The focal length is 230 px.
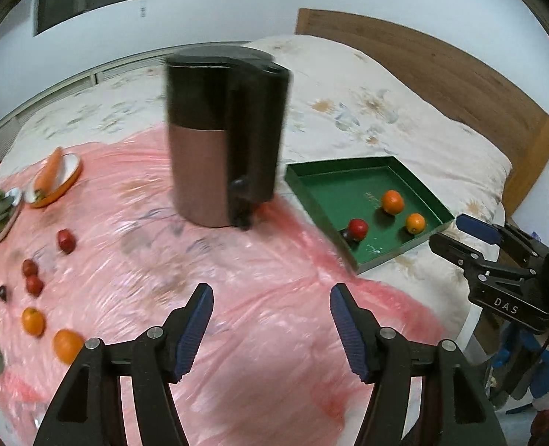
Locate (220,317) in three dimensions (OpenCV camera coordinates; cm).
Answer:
(-5.8, 10.2, 22.5)

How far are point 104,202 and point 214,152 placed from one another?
0.765ft

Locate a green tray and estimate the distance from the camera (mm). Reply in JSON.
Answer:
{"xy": [332, 190], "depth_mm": 408}

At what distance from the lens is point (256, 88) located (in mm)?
160

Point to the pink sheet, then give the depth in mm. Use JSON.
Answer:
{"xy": [232, 312], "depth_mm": 230}

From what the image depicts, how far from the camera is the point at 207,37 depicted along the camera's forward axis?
53.77 inches

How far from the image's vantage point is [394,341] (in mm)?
65

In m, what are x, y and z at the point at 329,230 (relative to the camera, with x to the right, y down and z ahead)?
(0.077, 0.010, 0.310)

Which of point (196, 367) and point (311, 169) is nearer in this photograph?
point (196, 367)

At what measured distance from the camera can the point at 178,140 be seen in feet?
0.782

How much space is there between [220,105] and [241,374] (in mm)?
262

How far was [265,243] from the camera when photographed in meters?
0.308

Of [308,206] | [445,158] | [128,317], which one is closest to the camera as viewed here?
[128,317]

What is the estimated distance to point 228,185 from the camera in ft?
0.919

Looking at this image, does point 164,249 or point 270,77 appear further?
point 164,249

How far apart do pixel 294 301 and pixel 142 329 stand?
0.174m

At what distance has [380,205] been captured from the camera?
40.1 centimetres

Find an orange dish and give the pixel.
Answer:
(67, 171)

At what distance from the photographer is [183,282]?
0.813 feet

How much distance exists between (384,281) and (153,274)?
30.5 centimetres
